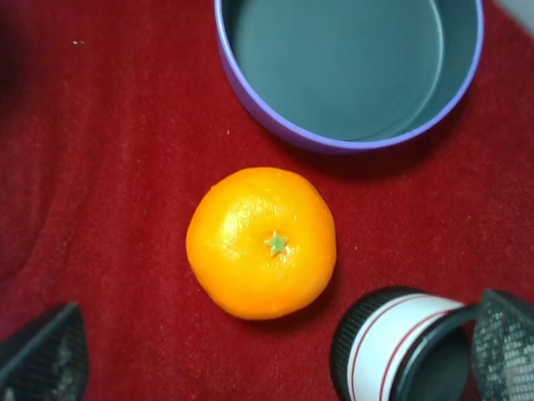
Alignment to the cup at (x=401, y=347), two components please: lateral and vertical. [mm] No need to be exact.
54 to the right / 67 down
